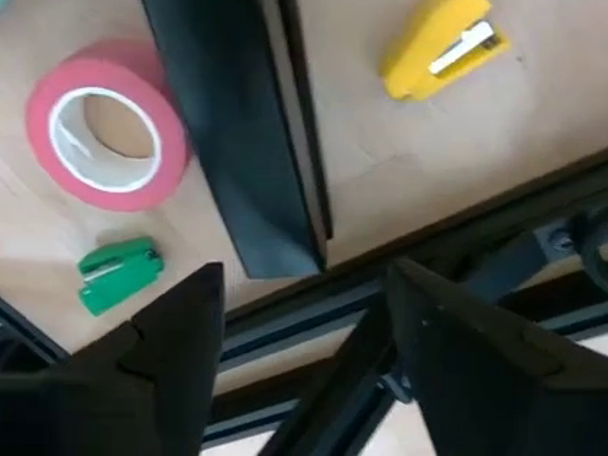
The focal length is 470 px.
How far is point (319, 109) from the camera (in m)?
0.180
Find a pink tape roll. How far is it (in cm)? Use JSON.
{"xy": [115, 70], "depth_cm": 15.8}
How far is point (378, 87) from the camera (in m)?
0.172
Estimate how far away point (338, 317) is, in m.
0.212
